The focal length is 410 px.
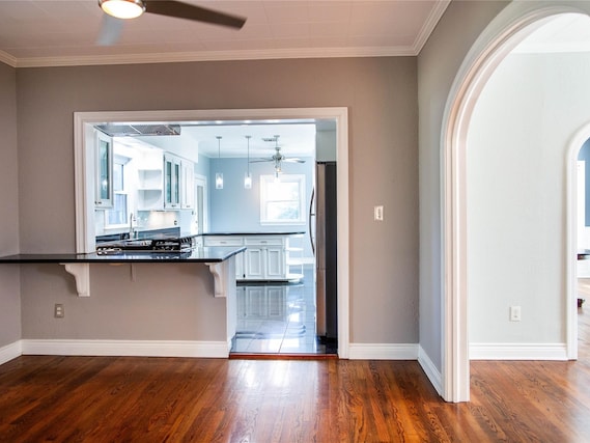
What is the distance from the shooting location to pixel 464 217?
100.0 inches

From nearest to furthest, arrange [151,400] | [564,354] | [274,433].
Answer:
[274,433]
[151,400]
[564,354]

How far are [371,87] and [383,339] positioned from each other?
2060 mm

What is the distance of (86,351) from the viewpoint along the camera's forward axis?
3.49 m

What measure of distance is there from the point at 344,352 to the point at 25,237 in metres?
2.88

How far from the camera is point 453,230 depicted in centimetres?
254

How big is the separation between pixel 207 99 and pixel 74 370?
2389 millimetres

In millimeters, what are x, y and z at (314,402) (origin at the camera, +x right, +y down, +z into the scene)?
(126, 1147, 2581)

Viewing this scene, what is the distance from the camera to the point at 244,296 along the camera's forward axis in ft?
18.7

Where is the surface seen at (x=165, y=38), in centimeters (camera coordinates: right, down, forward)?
(-98, -138, 307)

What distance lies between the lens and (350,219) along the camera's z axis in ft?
10.9

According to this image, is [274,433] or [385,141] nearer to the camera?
[274,433]

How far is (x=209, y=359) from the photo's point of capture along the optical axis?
3.37 metres

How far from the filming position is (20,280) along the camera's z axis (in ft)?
11.5

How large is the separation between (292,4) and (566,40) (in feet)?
7.07

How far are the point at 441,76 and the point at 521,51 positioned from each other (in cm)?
106

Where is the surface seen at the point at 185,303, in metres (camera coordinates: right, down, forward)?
(-0.93, 0.70, 3.46)

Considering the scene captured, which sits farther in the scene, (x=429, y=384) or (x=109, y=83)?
(x=109, y=83)

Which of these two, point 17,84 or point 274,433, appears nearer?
point 274,433

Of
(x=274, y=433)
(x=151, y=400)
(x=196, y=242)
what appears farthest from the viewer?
(x=196, y=242)

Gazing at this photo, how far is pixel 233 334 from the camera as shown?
145 inches

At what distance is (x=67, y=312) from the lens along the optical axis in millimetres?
3507

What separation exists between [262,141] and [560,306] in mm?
5460
